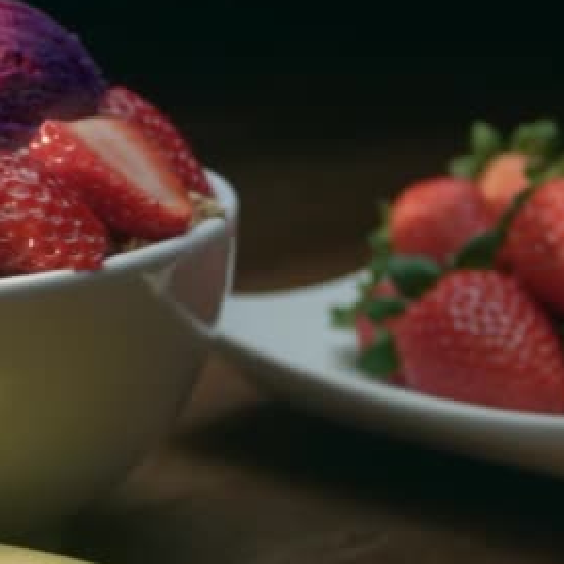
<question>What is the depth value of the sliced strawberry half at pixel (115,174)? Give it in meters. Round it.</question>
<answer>0.52 m</answer>
